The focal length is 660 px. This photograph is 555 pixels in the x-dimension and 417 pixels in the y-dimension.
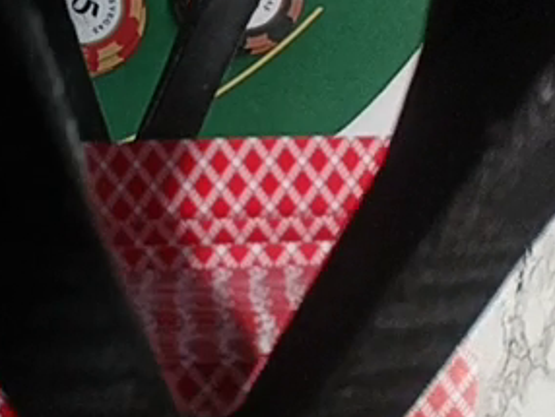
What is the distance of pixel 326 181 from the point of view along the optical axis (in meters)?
0.076

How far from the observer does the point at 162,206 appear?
73mm

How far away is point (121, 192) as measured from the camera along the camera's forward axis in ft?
0.237

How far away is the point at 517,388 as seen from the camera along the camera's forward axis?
26.2cm

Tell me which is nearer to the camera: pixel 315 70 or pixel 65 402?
pixel 65 402

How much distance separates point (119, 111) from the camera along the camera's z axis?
230 millimetres

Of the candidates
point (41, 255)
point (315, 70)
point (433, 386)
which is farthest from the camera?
point (315, 70)

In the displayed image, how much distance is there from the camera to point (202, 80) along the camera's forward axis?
12.6cm

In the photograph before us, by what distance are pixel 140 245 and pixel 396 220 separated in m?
0.037

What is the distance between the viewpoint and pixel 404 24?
23.7 cm

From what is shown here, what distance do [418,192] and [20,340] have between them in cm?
2.6

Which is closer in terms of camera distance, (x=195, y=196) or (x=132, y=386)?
(x=132, y=386)

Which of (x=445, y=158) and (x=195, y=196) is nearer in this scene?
(x=445, y=158)

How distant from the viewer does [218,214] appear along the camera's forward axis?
0.073 meters

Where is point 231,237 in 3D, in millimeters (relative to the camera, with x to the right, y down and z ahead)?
(-5, 3, 73)

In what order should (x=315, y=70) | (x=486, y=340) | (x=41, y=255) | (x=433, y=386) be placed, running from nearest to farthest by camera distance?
(x=41, y=255)
(x=433, y=386)
(x=315, y=70)
(x=486, y=340)

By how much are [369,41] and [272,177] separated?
0.175 meters

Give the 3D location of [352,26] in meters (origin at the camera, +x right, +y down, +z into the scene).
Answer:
(0.029, -0.066, 0.235)

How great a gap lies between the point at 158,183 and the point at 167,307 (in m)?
0.015

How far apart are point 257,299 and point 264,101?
0.570 feet

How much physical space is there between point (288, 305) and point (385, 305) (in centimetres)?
2.6

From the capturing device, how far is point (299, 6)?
0.220 meters

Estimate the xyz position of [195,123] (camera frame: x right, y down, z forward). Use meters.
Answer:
(-0.016, -0.017, 0.129)
